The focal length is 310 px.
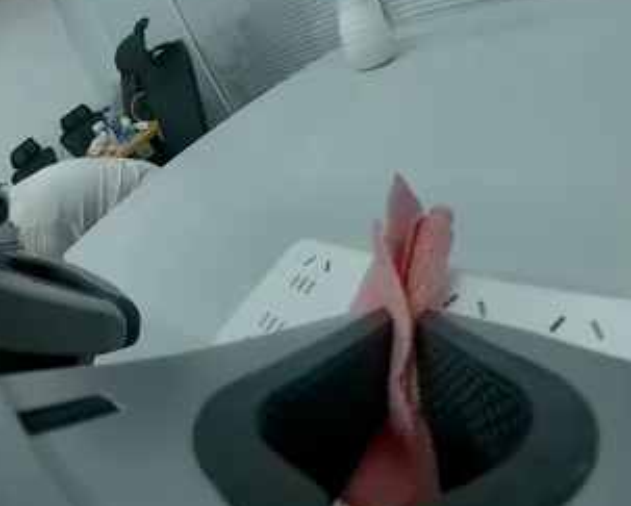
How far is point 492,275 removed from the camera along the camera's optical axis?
5.93 inches

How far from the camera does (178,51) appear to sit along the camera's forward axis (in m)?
1.13

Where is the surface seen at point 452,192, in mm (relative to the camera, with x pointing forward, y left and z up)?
(203, -95, 40)

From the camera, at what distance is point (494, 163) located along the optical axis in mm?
199

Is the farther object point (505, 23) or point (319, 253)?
point (505, 23)

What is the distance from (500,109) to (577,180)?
129 mm

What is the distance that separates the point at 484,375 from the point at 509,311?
4.6 cm

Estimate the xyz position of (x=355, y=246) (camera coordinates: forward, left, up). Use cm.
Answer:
(22.1, -2.7, 0.4)

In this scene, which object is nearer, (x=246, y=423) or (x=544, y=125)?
(x=246, y=423)

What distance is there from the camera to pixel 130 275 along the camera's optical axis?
0.38 meters

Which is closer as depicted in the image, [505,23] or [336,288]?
[336,288]

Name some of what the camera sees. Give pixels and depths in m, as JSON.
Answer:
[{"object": "pink cloth", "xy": [400, 271], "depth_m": 0.105}]

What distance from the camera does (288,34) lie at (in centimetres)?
111.5

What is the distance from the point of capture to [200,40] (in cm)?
145.9

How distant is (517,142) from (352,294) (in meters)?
0.18

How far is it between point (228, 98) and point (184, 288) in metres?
1.70

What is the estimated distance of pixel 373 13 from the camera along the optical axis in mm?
461

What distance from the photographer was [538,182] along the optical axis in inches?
6.53
